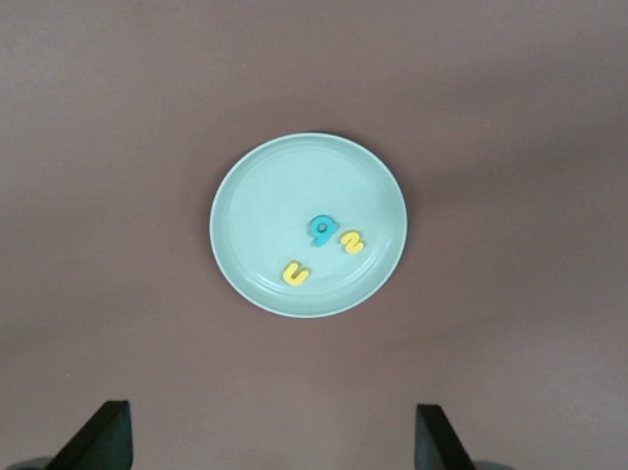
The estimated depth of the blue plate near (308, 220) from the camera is 508 mm.
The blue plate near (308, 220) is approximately 197 mm in width.
